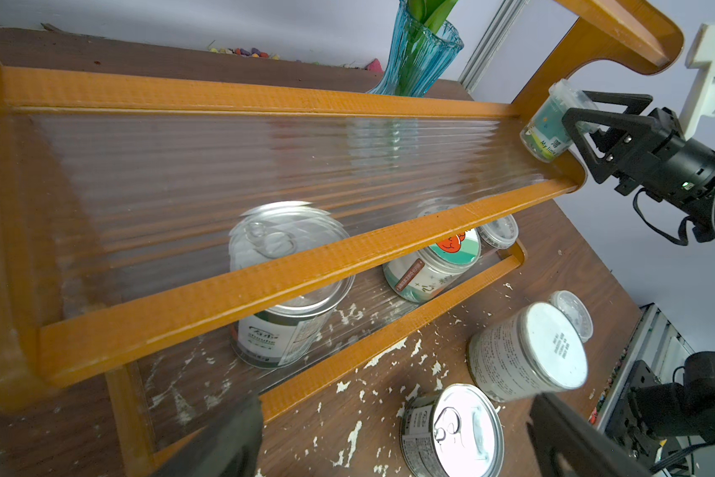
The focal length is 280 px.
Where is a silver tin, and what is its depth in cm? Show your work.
Location: (453, 441)
Endpoints: (399, 437), (502, 437)
Size in pixels = 502 − 399 = 103 px
Real size ≈ 9.4 cm
Depth = focal length × real size / size in pixels = 280 × 9.4 / 103 = 25.6 cm
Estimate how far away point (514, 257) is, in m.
0.46
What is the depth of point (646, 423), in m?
0.42
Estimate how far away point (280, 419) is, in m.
0.24
